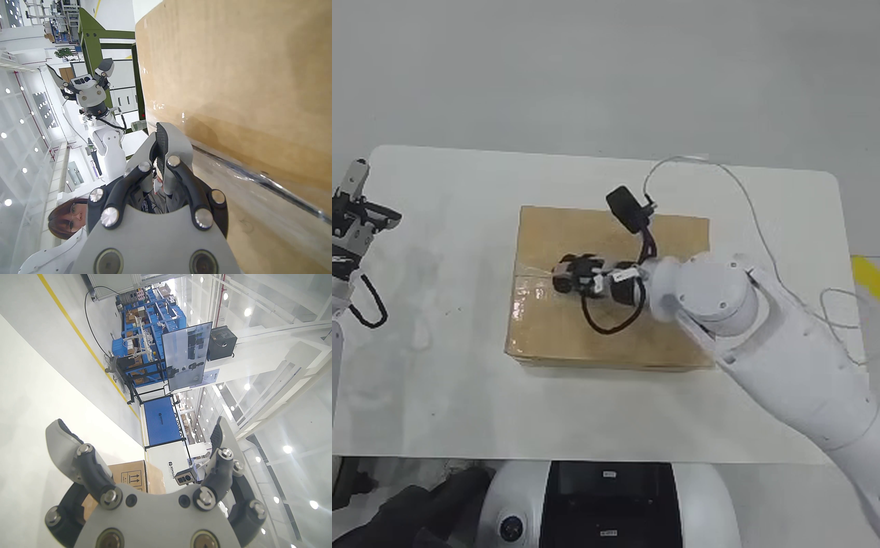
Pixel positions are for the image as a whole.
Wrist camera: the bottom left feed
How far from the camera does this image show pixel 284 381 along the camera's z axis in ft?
11.287

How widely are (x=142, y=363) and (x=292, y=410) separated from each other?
4637mm

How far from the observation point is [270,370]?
3557 mm

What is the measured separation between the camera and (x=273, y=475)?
4177 mm

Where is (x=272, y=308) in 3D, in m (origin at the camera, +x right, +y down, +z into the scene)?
(3.097, -2.849, 2.996)

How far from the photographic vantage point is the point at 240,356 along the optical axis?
3.219m

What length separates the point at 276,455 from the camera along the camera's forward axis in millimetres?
4065

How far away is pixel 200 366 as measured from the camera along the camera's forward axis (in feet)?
8.691

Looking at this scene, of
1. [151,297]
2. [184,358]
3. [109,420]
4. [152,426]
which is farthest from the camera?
[151,297]

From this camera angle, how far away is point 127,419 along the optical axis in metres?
2.644

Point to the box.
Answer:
(134, 476)

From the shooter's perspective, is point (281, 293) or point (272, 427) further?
point (272, 427)

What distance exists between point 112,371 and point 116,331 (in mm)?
1931

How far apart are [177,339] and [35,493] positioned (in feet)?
7.900

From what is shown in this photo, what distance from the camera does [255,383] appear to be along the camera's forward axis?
419.6 cm

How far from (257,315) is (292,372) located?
196.7 centimetres

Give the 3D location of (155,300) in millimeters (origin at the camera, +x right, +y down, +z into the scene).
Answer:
(-115, -4056, 4257)

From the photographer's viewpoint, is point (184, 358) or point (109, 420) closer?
point (109, 420)
